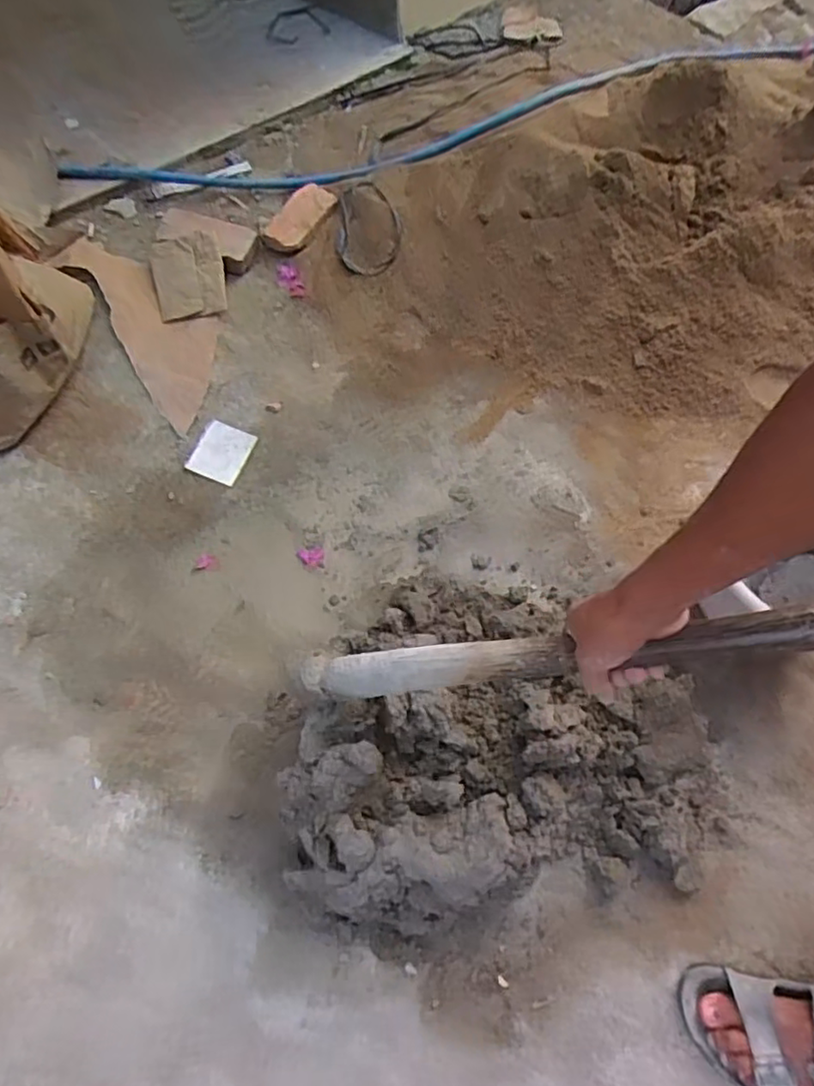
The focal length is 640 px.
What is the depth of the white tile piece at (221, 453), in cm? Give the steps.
Edges: (234, 427), (207, 479)
Real size ≈ 10.5 cm
Size in the image = √((234 - 207)² + (479 - 427)²) = 59 px
Depth = focal length · real size / size in the image = 640 · 10.5 / 59 = 113.9 cm
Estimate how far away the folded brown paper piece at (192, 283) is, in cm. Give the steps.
Edges: (187, 234), (187, 320)
Real size ≈ 16.5 cm
Size in the image = 320 - 234 = 86 px
Depth = focal length · real size / size in the image = 640 · 16.5 / 86 = 122.8 cm
